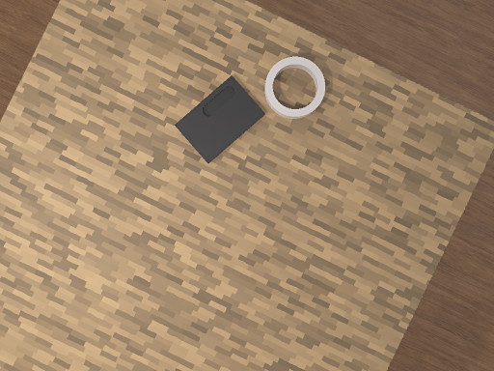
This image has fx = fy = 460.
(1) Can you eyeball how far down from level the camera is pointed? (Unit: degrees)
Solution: about 89°
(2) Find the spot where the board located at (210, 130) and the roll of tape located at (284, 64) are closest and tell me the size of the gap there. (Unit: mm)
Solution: about 15 mm
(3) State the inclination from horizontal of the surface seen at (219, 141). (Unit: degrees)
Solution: about 0°
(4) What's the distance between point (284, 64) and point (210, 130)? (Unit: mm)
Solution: about 166 mm
